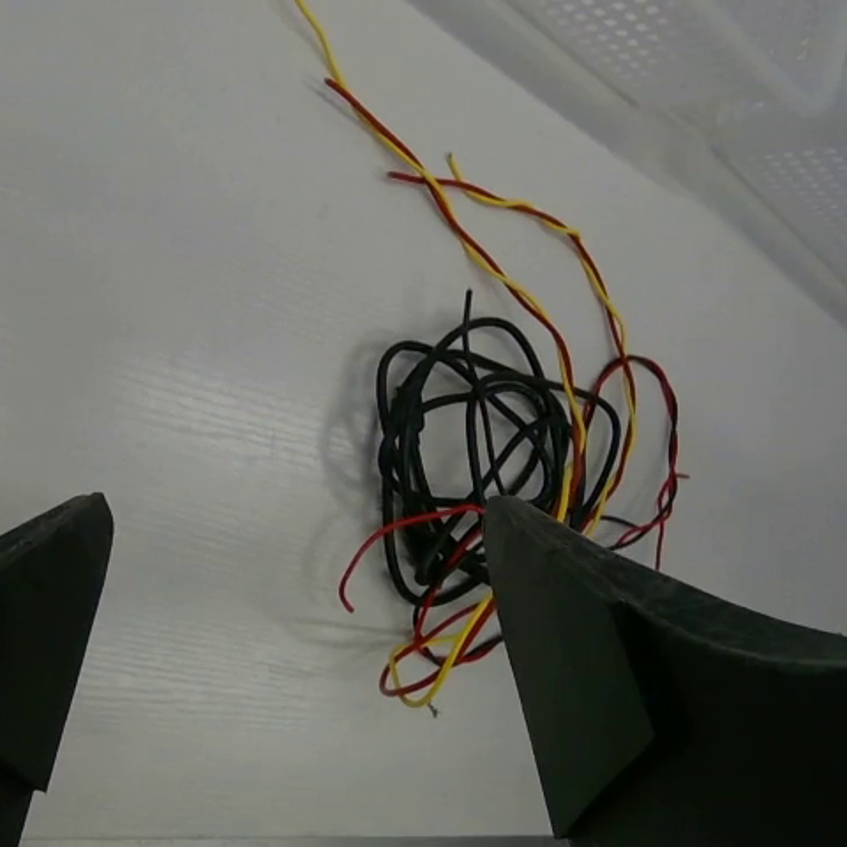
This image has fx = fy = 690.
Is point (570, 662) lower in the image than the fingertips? Yes.
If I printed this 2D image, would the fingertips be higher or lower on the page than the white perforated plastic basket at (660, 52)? The fingertips are lower in the 2D image.
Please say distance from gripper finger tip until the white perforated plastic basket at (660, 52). The gap between the jaw tips and the white perforated plastic basket at (660, 52) is about 390 millimeters.
